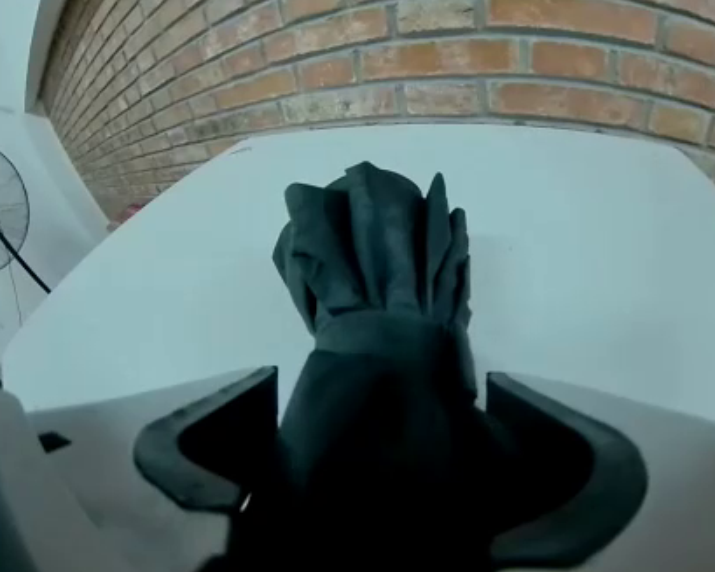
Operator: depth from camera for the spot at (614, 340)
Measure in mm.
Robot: ~106mm
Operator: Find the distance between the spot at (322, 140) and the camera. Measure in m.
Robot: ~0.381m
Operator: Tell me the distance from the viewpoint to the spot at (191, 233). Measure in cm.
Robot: ~28.3cm
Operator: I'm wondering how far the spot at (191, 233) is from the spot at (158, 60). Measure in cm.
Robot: ~59.4cm
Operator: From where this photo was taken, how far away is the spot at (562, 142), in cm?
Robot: ~23.9cm
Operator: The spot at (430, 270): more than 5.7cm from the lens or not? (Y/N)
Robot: Y
